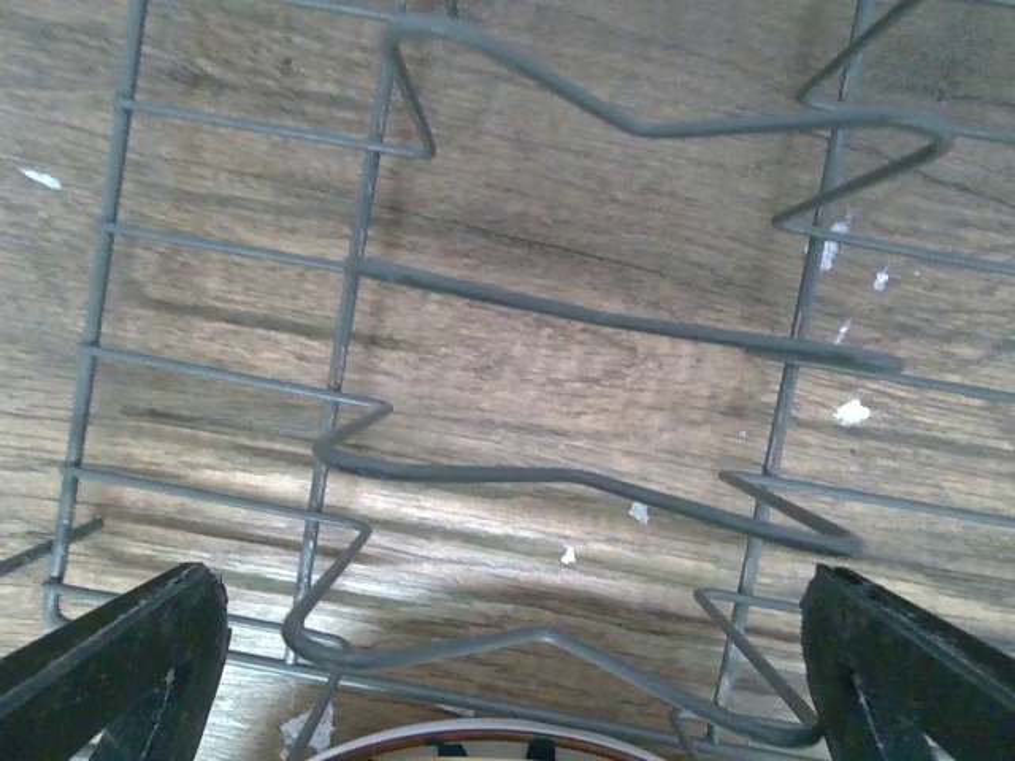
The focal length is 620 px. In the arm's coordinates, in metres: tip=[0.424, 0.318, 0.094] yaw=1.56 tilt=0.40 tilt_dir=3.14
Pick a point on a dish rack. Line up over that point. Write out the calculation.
Dish rack: at (827, 114)
Where the gripper would land: (514, 497)
Offset right in the picture ≈ 0.081 m
Offset up in the picture ≈ 0.102 m
Picture right, in the arm's axes = (cos(yaw), sin(yaw)) = (cos(1.56), sin(1.56)) = (0.011, 1.000)
Picture up, in the arm's axes = (-sin(yaw), cos(yaw)) = (-1.000, 0.011)
Move = offset right * picture right + offset up * picture up = 0.081 * (0.011, 1.000) + 0.102 * (-1.000, 0.011) = (-0.101, 0.082) m
Goal = tip + move = (0.424, 0.318) + (-0.101, 0.082) = (0.323, 0.400) m
Distance to move = sqrt((-0.101)^2 + 0.082^2) = 0.130 m
Lined up already (within 0.02 m)? 0.130 >= 0.02, so no
